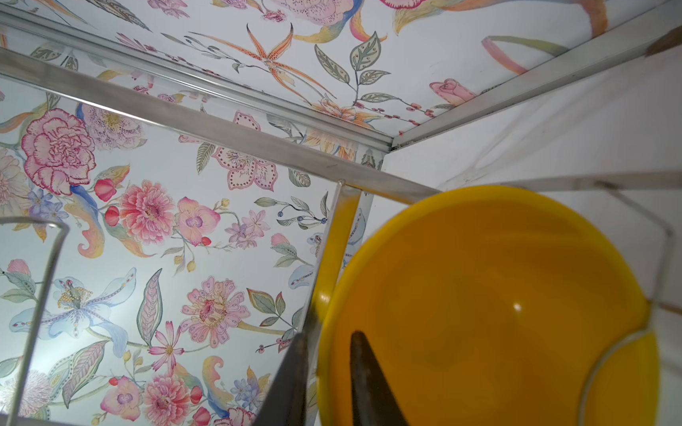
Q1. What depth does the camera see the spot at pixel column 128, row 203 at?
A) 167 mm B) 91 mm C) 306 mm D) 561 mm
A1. D

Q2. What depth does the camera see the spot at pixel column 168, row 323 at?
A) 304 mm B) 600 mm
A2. B

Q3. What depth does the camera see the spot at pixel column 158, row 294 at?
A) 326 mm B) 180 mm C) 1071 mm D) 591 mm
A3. D

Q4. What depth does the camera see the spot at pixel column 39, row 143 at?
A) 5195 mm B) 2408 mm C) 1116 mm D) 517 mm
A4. D

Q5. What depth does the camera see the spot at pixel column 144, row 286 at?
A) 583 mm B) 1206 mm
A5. A

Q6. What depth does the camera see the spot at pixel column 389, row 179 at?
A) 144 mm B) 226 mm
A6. A

